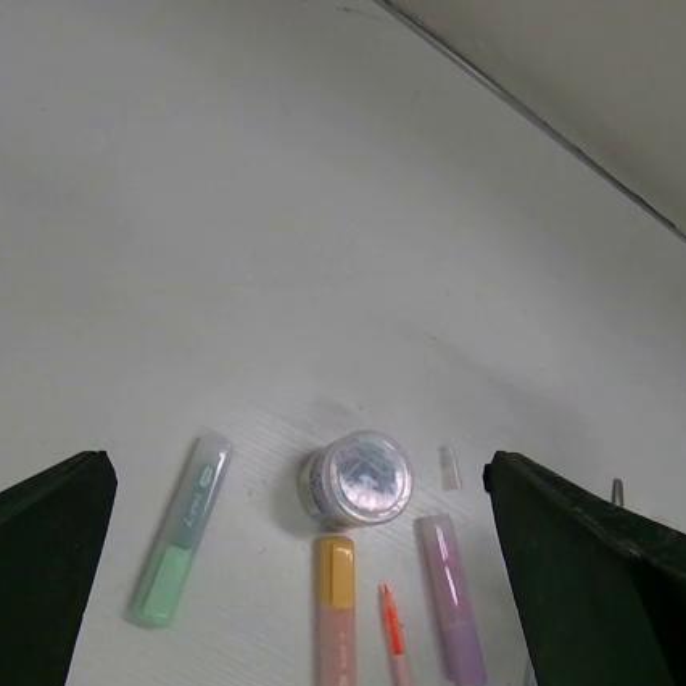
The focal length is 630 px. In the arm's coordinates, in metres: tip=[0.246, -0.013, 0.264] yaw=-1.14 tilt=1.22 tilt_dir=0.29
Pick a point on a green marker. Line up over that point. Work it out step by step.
Green marker: pixel (179, 532)
Where the gripper would land: (165, 543)
Gap right in the picture ≈ 0.007 m
Gap up in the picture ≈ 0.007 m
Picture right, in the arm's axes = (cos(yaw), sin(yaw)) = (cos(-1.14), sin(-1.14)) = (0.418, -0.909)
Picture up, in the arm's axes = (-sin(yaw), cos(yaw)) = (0.909, 0.418)
Move = gap right · picture right + gap up · picture up = 0.007 · (0.418, -0.909) + 0.007 · (0.909, 0.418) = (0.009, -0.003) m
Target = tip + move = (0.246, -0.013) + (0.009, -0.003) = (0.255, -0.016) m
Distance to move = √(0.009² + (-0.003)²) = 0.009 m
Lined up before moving (within 0.02 m)? 0.009 < 0.02, so yes
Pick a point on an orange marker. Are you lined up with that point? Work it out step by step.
Orange marker: pixel (337, 652)
Where the gripper would land: (165, 543)
Gap right in the picture ≈ 0.110 m
Gap up in the picture ≈ -0.065 m
Picture right, in the arm's axes = (cos(yaw), sin(yaw)) = (cos(-1.14), sin(-1.14)) = (0.418, -0.909)
Picture up, in the arm's axes = (-sin(yaw), cos(yaw)) = (0.909, 0.418)
Move = gap right · picture right + gap up · picture up = 0.110 · (0.418, -0.909) + (-0.065) · (0.909, 0.418) = (-0.013, -0.127) m
Target = tip + move = (0.246, -0.013) + (-0.013, -0.127) = (0.233, -0.140) m
Distance to move = √((-0.013)² + (-0.127)²) = 0.128 m
Lined up (within 0.02 m)? 0.128 ≥ 0.02, so no
